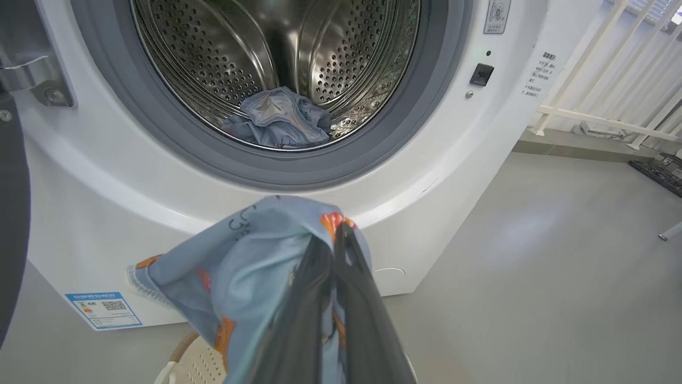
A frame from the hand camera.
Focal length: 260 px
Please compute the straight-line distance between the drum located at (320, 54) and pixel (463, 266). -> approximately 58.7 cm
I'd like the distance from the camera to pixel (297, 29). -> approximately 47.0 cm
How far are pixel (71, 62) and pixel (488, 69) from each other? -> approximately 36.3 cm
Which has the larger depth value, pixel (386, 179) or the drum located at (320, 54)? -> the drum located at (320, 54)
If I drew a straight line from pixel (112, 261) to pixel (297, 29), how long would it be? -> approximately 45.3 cm
